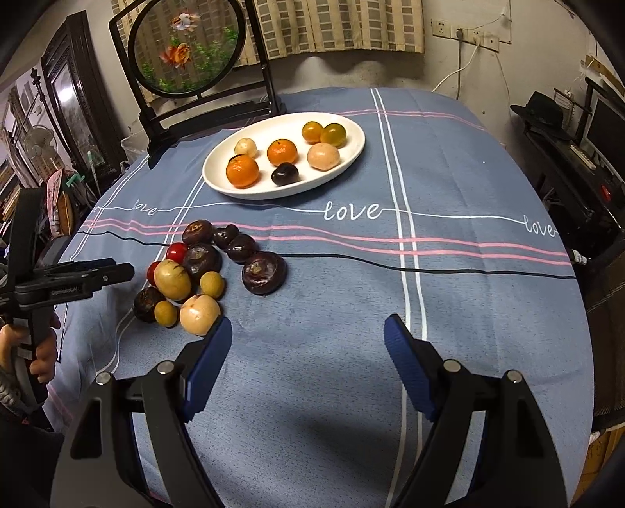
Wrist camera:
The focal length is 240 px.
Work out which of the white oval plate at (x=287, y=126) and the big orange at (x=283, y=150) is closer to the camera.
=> the big orange
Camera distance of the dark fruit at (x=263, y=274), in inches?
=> about 8.5 inches
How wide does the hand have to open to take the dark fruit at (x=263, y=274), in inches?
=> about 1.7 inches
